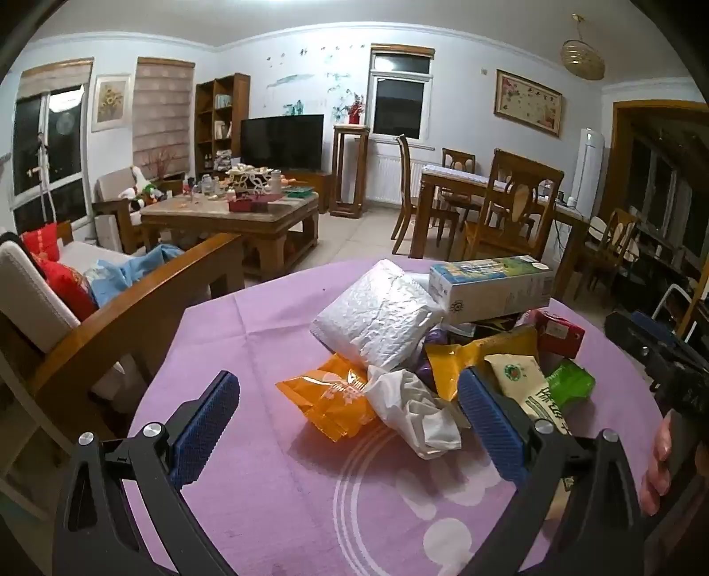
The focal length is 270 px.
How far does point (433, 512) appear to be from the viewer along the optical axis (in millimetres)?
132

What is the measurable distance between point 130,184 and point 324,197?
263.8cm

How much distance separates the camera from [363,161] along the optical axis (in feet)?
10.375

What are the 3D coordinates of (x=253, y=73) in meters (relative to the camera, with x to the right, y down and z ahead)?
(-1.489, -3.536, 3.014)

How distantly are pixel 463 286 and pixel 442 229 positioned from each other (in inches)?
106.87

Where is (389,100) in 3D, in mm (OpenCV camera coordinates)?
(563, -2706, 2984)

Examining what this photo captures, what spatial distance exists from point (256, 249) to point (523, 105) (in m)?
3.767

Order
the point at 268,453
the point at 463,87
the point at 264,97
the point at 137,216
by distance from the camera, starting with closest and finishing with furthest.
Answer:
the point at 268,453 → the point at 137,216 → the point at 463,87 → the point at 264,97

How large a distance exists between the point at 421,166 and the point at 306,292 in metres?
3.495

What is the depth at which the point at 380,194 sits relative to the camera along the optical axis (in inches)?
141.41

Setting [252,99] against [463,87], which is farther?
[252,99]

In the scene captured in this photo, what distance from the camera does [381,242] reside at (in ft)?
8.748

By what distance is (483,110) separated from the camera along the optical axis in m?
2.631

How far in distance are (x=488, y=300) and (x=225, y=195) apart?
2.351m

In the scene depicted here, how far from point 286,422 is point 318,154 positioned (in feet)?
11.786

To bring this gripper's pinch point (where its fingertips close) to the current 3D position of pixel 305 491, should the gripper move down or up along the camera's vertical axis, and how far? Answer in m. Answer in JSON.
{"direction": "down", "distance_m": 0.092}

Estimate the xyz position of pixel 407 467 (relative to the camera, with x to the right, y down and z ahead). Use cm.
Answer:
(4.2, 12.0, 16.5)

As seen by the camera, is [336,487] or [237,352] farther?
[237,352]

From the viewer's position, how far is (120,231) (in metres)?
2.126

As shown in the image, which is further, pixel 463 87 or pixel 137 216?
pixel 463 87

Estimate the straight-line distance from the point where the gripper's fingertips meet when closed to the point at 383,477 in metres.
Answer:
0.095

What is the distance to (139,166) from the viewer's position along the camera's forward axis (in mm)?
2639

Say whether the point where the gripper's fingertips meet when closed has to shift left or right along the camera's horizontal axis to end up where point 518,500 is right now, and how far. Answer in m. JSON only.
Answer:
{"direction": "right", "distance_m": 0.038}

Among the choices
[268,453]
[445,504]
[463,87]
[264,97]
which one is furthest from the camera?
[264,97]

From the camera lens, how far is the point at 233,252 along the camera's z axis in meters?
0.975

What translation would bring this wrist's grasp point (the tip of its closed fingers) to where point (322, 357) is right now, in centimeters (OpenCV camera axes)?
(-2.4, 2.2, 12.6)

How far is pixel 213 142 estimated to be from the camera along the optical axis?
135.01 inches
